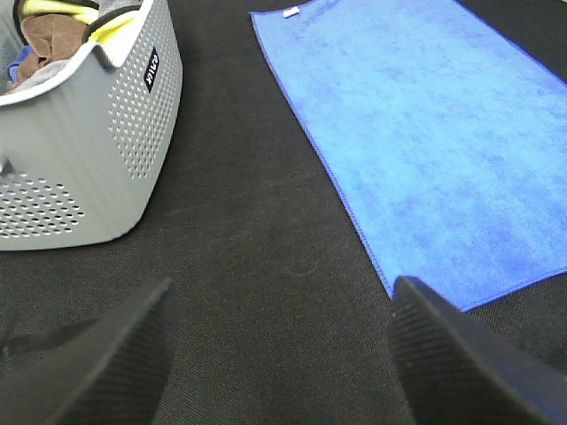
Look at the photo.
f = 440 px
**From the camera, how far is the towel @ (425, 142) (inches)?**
Roughly 20.0 in.

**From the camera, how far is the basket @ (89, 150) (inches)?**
Roughly 14.1 in.

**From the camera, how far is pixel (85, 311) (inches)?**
Roughly 15.7 in.

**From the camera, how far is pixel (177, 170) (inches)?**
Roughly 19.9 in.

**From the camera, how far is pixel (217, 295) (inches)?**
Roughly 15.7 in.

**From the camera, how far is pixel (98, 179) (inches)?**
Roughly 15.0 in.

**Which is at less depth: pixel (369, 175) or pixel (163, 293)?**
Going with pixel (163, 293).

